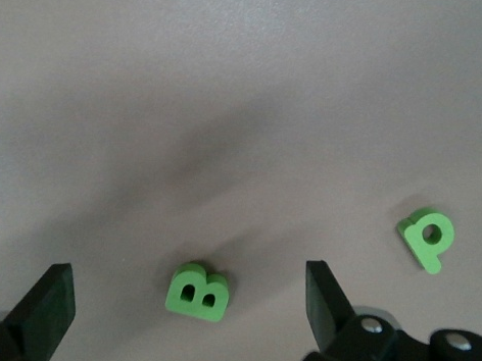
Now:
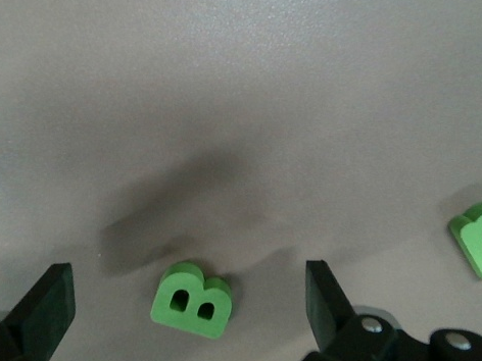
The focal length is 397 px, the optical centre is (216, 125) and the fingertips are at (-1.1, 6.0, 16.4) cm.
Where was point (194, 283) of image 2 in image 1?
[198, 279]
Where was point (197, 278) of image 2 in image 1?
[201, 275]
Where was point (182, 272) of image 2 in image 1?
[189, 271]
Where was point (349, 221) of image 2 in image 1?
[319, 224]
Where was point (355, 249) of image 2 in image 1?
[325, 245]
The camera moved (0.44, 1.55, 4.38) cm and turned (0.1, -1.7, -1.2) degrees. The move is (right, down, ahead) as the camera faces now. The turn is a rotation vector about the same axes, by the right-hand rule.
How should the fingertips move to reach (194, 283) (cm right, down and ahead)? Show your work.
Same point in image 1: (198, 279)
Lens distortion: small
Corrected for the turn = (198, 279) rotated by (-0.1, 1.7, 1.2) degrees = (207, 279)
Shift in x = 207 - 194 = 13 px
Pixels from centre = 207 - 216 = -9 px
Depth = (focal length * move right - pixels from centre * move ahead) / shift = (397 * 0.44 - (-9) * 4.38) / 13 = (174.68 - (-39.42)) / 13 = 214.1 / 13 = 16.5 cm
Right of the camera = (x - centre x) * depth / focal length = (194 - 216) * 16.5 / 397 = -0.9 cm
Down from the camera = (y - centre y) * depth / focal length = (283 - 125) * 16.5 / 397 = 6.6 cm
Offset = (right, down, depth) - fingertips = (-0.9, 6.6, 16.5) - (-1.1, 6.0, 16.4) = (0.2, 0.6, 0.1) cm
Is that point where the fingertips would close? yes
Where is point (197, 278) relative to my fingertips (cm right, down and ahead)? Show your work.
Same point in image 1: (201, 275)
Lens distortion: small
Corrected for the turn = (201, 275) rotated by (-0.1, 1.7, 1.2) degrees = (210, 275)
Shift in x = 210 - 197 = 13 px
Pixels from centre = 210 - 216 = -6 px
Depth = (focal length * move right - pixels from centre * move ahead) / shift = (397 * 0.44 - (-6) * 4.38) / 13 = (174.68 - (-26.28)) / 13 = 200.96 / 13 = 15.5 cm
Right of the camera = (x - centre x) * depth / focal length = (197 - 216) * 15.5 / 397 = -0.7 cm
Down from the camera = (y - centre y) * depth / focal length = (278 - 125) * 15.5 / 397 = 6.0 cm
Offset = (right, down, depth) - fingertips = (-0.7, 6.0, 15.5) - (-1.1, 6.0, 16.4) = (0.4, 0.0, -0.9) cm
Is that point where the fingertips would close? yes
